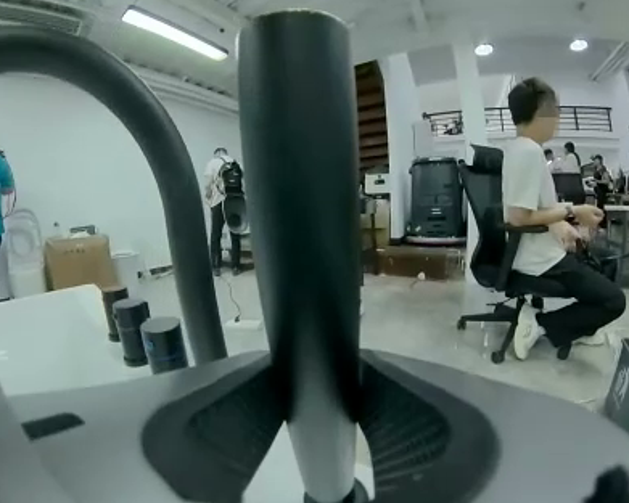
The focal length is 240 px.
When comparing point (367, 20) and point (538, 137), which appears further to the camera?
point (367, 20)

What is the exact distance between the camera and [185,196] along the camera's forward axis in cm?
13.0

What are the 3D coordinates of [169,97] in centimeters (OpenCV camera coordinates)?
(-217.8, -224.7, 288.5)

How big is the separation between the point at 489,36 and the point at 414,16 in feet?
3.07

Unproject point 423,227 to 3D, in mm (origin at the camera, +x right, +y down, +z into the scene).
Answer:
(1290, -272, 2695)

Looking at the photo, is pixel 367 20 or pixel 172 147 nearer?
pixel 172 147

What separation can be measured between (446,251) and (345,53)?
8.890 ft

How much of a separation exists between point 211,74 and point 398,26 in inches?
107.50

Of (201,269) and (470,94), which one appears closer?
(201,269)

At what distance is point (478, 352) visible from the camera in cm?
113.4

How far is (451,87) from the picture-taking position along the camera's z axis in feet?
19.48

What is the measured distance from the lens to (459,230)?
2.53 meters

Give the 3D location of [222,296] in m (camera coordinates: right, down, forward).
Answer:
(-0.890, 0.446, 2.283)

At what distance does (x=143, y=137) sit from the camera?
10.8 centimetres

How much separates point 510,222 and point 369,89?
10.554 ft

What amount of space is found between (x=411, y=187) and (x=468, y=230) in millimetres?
1096

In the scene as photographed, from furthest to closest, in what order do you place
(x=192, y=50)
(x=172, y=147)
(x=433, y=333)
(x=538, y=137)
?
(x=192, y=50) > (x=433, y=333) > (x=538, y=137) > (x=172, y=147)

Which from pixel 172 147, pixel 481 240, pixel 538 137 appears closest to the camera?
pixel 172 147

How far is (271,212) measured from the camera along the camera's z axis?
66 millimetres

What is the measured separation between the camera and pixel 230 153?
4039 millimetres

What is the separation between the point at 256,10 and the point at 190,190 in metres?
3.06

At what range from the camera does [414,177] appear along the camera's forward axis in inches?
106.50

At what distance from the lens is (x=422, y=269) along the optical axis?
8.240 ft
